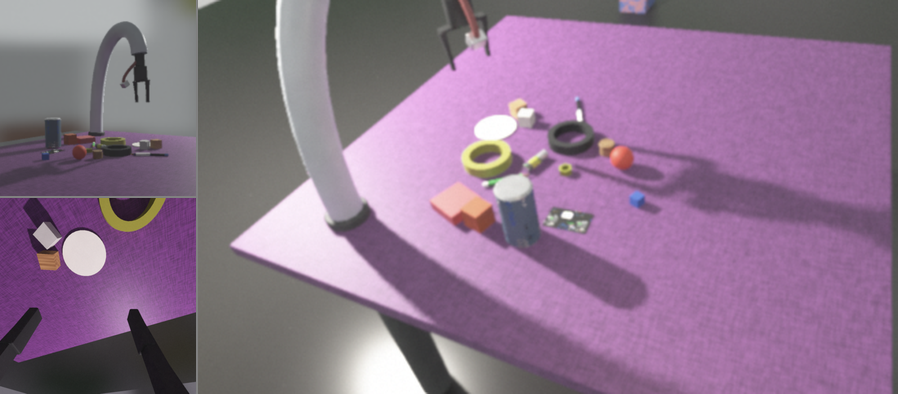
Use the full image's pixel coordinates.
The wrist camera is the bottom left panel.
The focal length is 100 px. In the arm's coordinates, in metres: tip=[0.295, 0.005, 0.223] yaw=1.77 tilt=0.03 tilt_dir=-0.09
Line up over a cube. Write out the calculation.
Cube: at (49, 260)
Spot straight below the gripper: (92, 259)
Error right in the image ≈ -0.089 m
Error up in the image ≈ 0.006 m
Image right, in the arm's axes = (cos(yaw), sin(yaw)) = (cos(1.77), sin(1.77)) = (-0.198, 0.980)
Image up, in the arm's axes = (-sin(yaw), cos(yaw)) = (-0.980, -0.198)
Move = error right · image right + error up · image up = -0.089 · (-0.198, 0.980) + 0.006 · (-0.980, -0.198) = (0.012, -0.088) m
Goal = tip + move = (0.295, 0.005) + (0.012, -0.088) = (0.307, -0.083) m
Distance to move = √(0.012² + (-0.088)²) = 0.089 m
Lined up before the move (within 0.02 m)? 0.089 ≥ 0.02, so no
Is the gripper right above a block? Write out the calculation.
Block: at (47, 235)
Spot straight below the gripper: (92, 259)
Error right in the image ≈ -0.081 m
Error up in the image ≈ 0.049 m
Image right, in the arm's axes = (cos(yaw), sin(yaw)) = (cos(1.77), sin(1.77)) = (-0.198, 0.980)
Image up, in the arm's axes = (-sin(yaw), cos(yaw)) = (-0.980, -0.198)
Move = error right · image right + error up · image up = -0.081 · (-0.198, 0.980) + 0.049 · (-0.980, -0.198) = (-0.032, -0.089) m
Goal = tip + move = (0.295, 0.005) + (-0.032, -0.089) = (0.263, -0.084) m
Distance to move = √((-0.032)² + (-0.089)²) = 0.095 m
Lined up (within 0.02 m)? 0.095 ≥ 0.02, so no
